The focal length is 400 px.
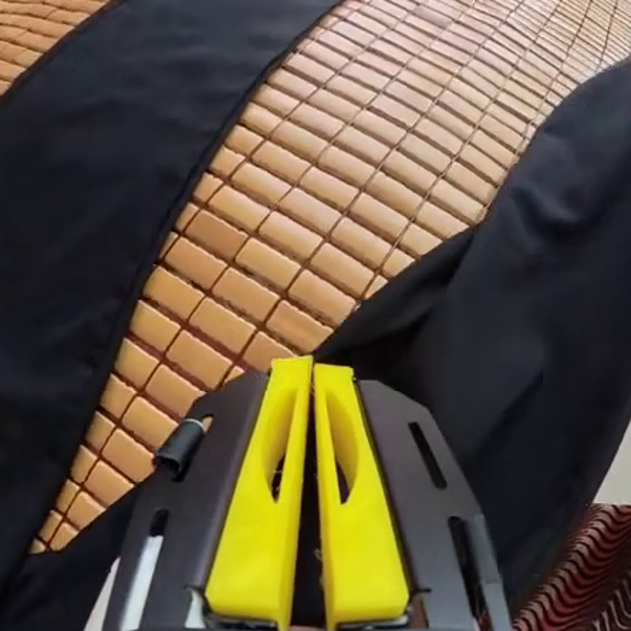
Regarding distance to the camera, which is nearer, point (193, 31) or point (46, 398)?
point (46, 398)

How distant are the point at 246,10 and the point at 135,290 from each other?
33.0 centimetres

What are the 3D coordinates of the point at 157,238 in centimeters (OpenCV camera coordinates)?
(-11.4, -5.7, 27.6)

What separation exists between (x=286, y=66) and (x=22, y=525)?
1.424 feet

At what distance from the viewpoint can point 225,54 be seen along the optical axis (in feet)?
1.10

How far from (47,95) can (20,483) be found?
0.36 metres

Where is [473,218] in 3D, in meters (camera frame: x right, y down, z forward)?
(0.125, -0.079, 0.300)

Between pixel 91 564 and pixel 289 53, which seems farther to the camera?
pixel 289 53

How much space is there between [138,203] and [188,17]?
248 mm

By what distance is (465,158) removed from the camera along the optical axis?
1.044 feet

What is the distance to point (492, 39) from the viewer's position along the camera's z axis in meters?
0.39

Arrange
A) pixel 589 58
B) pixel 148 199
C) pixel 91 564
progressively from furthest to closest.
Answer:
pixel 589 58
pixel 148 199
pixel 91 564

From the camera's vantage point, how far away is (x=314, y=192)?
0.970 feet

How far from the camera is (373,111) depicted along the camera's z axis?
0.33 metres

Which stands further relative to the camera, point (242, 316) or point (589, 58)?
point (589, 58)

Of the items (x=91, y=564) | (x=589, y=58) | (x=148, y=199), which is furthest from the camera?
(x=589, y=58)

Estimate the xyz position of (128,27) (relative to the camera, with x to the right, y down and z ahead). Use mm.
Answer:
(-202, -319, 350)

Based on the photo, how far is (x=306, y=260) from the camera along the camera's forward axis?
27.9cm

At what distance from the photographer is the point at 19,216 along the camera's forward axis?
278mm

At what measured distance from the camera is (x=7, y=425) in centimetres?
22.8

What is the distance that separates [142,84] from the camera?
322 millimetres

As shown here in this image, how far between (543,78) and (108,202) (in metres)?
0.46

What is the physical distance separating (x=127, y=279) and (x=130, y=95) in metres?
0.19
